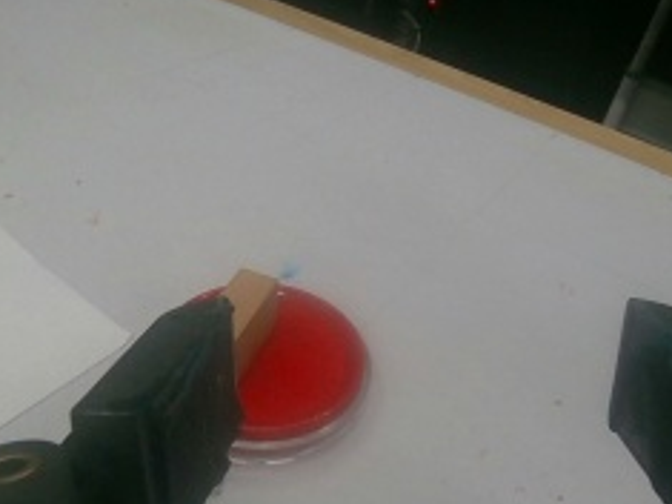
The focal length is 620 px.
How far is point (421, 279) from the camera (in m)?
0.299
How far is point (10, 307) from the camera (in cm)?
24.0
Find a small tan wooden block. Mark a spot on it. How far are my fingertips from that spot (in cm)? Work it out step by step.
Where the fingertips would meet: at (425, 359), depth ≈ 11.2 cm
Small tan wooden block: at (250, 290), depth ≈ 21.4 cm
Ahead = object depth − fingertip depth = 21.4 − 11.2 = 10.2 cm
Right of the fingertips ≈ -5.2 cm
Down from the fingertips ≈ -1.8 cm
Total distance = √(ahead² + right² + down²) = √(10.2² + (-5.2)² + (-1.8)²) = 11.6 cm
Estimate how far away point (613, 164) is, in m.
0.432
